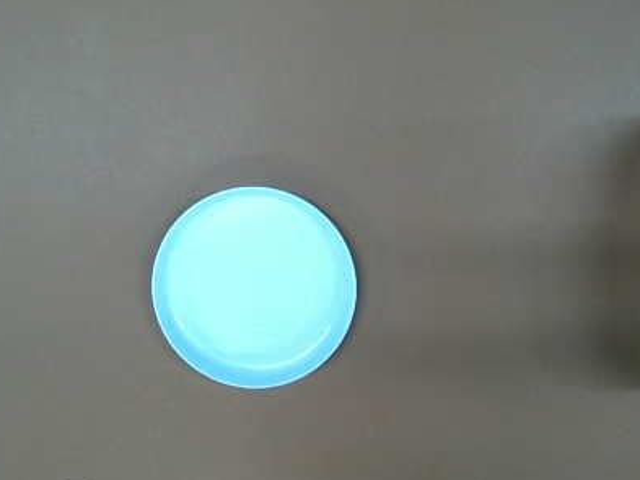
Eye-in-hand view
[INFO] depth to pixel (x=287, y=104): 58 cm
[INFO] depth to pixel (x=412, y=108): 58 cm
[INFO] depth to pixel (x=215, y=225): 58 cm
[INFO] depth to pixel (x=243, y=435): 60 cm
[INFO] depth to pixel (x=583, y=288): 59 cm
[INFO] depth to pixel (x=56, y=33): 57 cm
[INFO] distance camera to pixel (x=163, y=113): 58 cm
